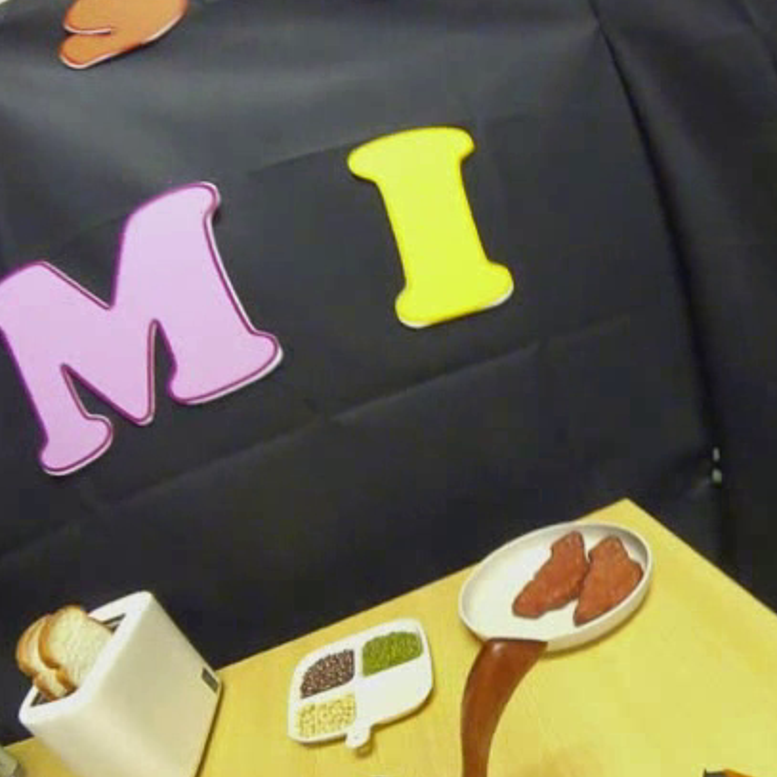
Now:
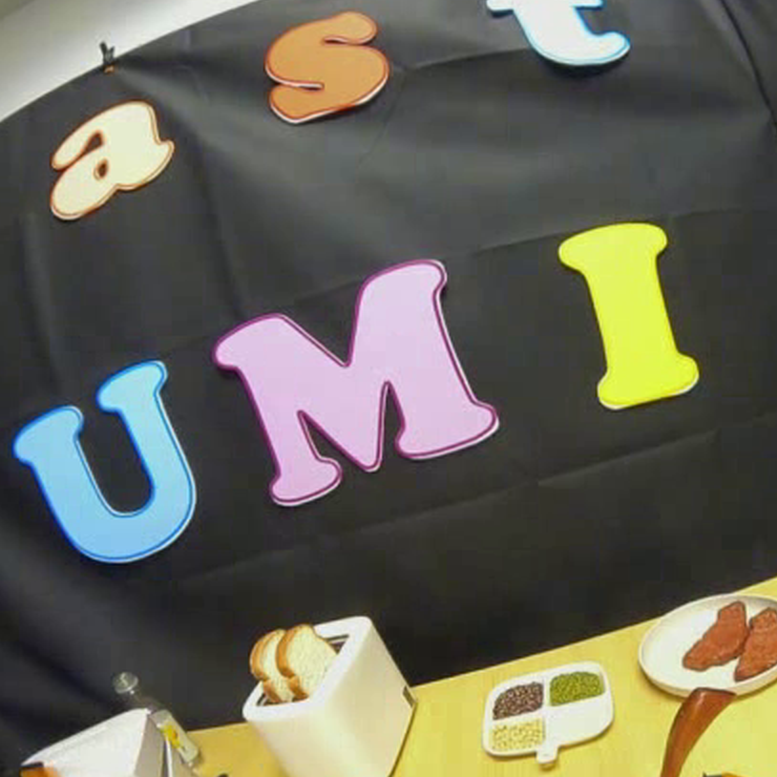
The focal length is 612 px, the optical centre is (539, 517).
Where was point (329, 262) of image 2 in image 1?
[94, 199]
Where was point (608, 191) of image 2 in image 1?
[407, 100]
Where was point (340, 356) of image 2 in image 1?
[103, 297]
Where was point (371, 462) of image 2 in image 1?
[143, 414]
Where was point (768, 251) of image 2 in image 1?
[586, 152]
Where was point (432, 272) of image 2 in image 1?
[203, 195]
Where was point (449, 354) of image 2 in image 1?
[222, 281]
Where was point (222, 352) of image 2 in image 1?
out of view
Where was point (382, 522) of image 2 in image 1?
[163, 481]
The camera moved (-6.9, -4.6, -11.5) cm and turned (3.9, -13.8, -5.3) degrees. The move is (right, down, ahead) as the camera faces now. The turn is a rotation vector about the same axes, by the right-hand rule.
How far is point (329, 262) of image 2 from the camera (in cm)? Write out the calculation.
In image 1: (94, 199)
Lens distortion: too large to triangulate
Estimated depth ≈ 76.7 cm
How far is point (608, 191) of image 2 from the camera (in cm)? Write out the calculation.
In image 1: (407, 100)
Lens distortion: too large to triangulate
Estimated depth ≈ 79.4 cm
